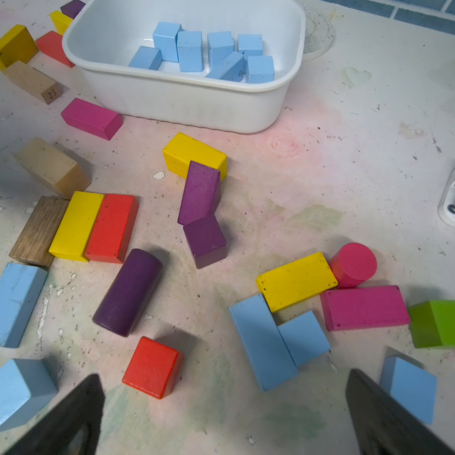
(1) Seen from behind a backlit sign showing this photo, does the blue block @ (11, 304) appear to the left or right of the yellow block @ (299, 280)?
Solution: right
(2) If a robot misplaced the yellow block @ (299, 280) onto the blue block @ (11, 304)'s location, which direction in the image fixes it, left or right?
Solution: right
